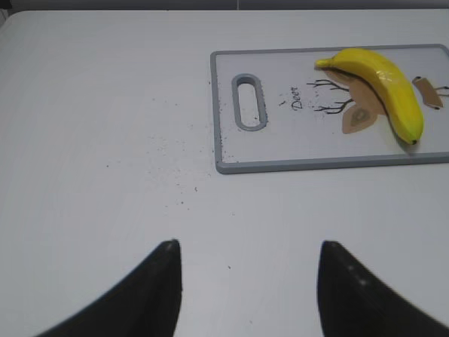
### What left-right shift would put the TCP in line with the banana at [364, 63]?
Right: 16 cm

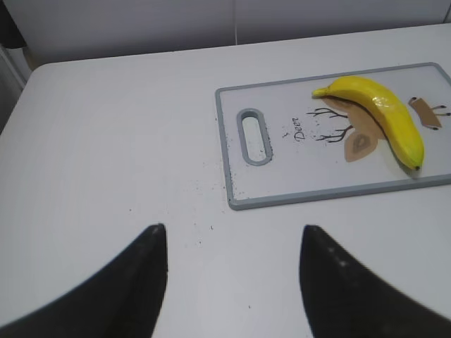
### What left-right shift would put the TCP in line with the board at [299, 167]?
Right: 9 cm

